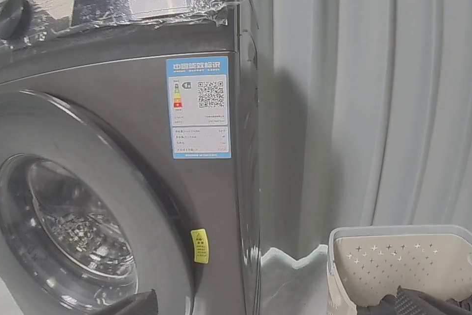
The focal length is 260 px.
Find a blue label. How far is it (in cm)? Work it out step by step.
Location: (199, 108)
Opposite edges: (197, 58), (200, 158)
Apparent size = √((200 - 197)² + (158 - 58)²) = 100 px
True size ≈ 10.7 cm
Depth = focal length × true size / apparent size = 260 × 10.7 / 100 = 27.8 cm
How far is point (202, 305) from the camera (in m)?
0.355
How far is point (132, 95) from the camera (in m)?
0.256
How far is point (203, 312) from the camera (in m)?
0.360
